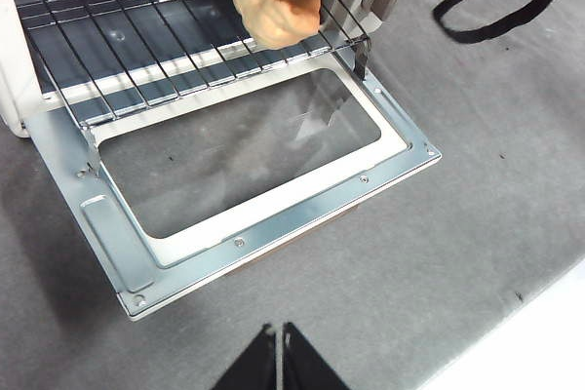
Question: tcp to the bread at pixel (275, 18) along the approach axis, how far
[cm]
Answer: 23.7

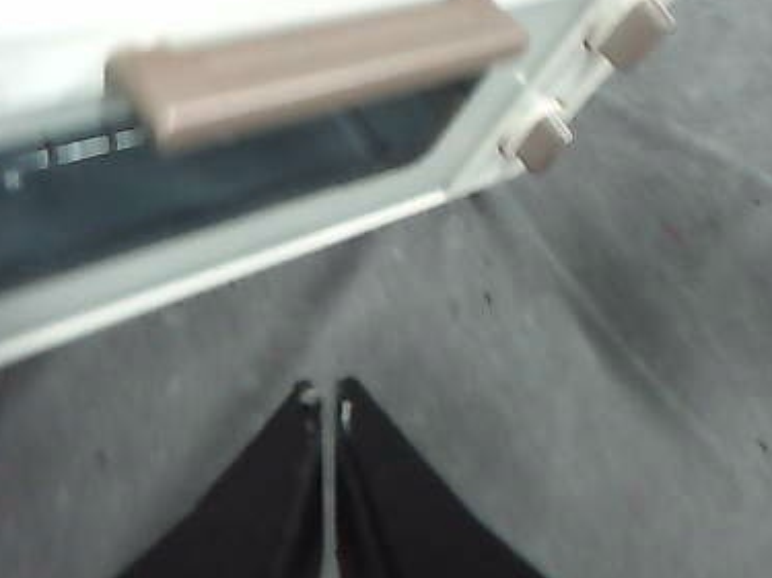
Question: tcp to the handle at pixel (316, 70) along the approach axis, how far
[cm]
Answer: 13.5

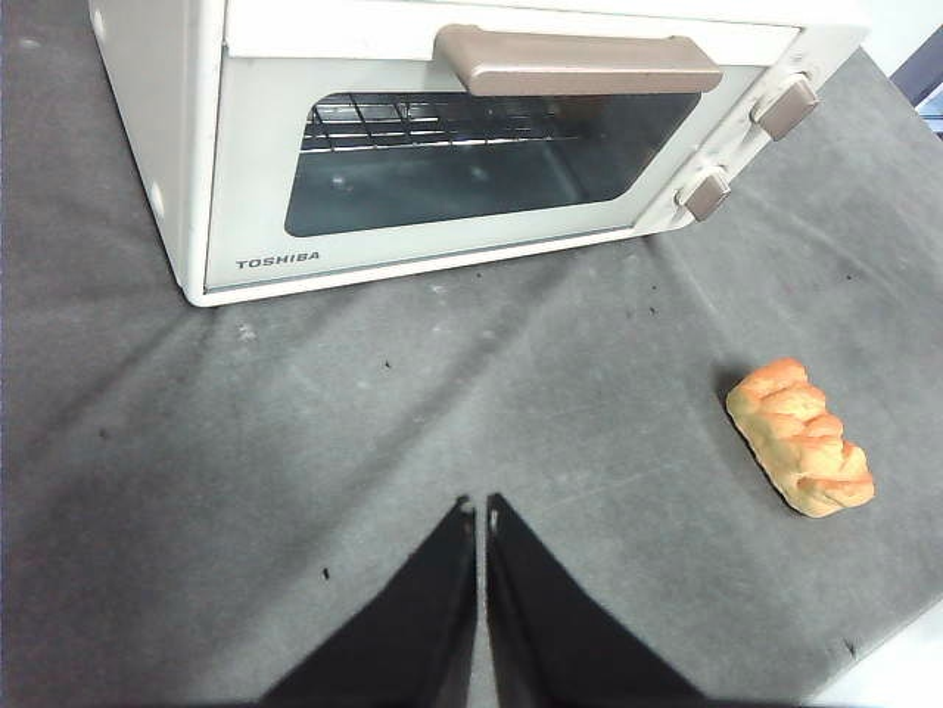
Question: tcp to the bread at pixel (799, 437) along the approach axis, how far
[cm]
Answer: 26.7

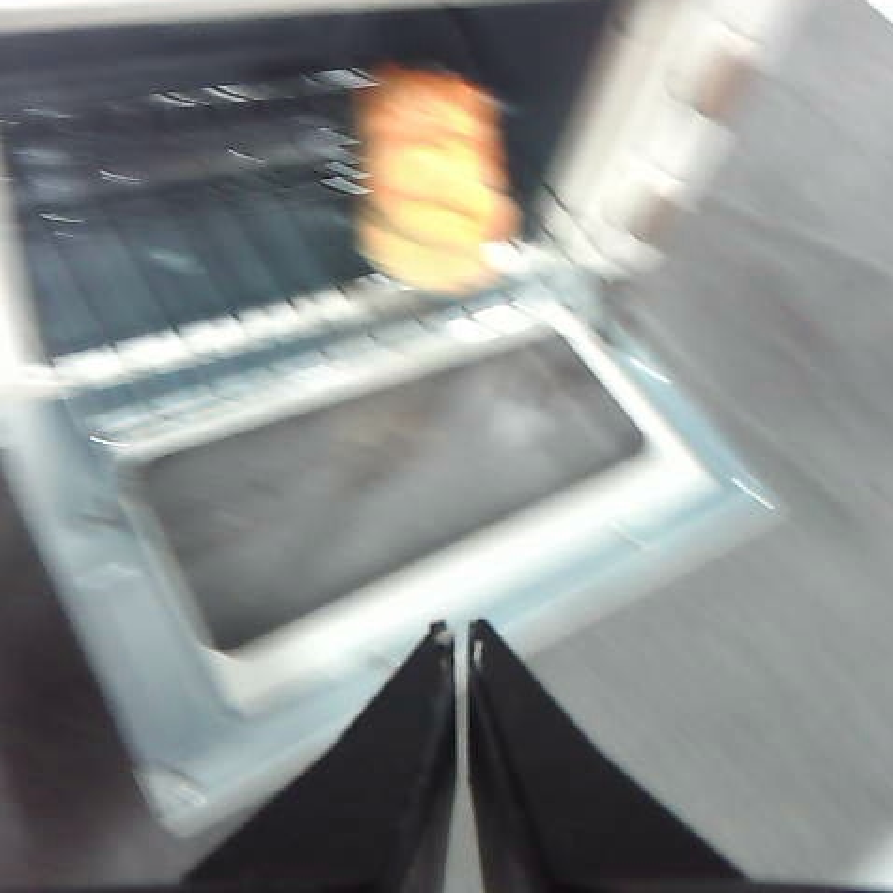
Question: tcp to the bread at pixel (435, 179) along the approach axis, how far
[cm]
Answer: 25.3

